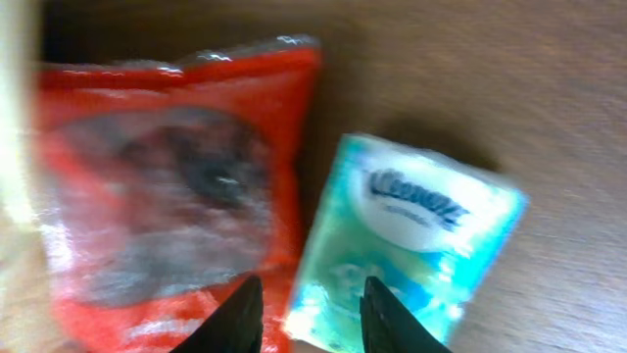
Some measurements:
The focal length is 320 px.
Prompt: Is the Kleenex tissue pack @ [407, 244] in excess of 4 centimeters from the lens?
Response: Yes.

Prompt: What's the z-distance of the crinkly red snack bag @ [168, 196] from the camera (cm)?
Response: 11.2

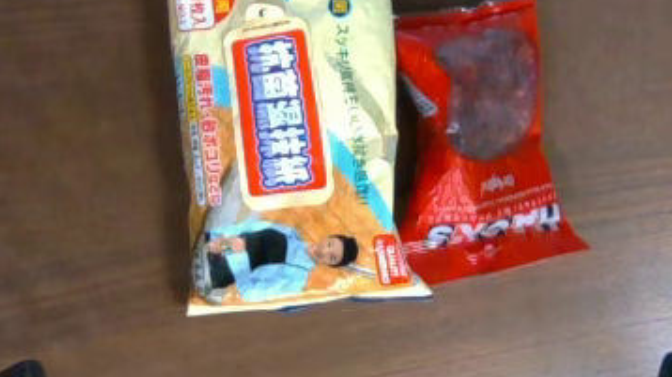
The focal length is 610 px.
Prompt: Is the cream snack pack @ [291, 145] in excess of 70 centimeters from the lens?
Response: No.

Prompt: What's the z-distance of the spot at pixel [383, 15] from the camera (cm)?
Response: 31.5

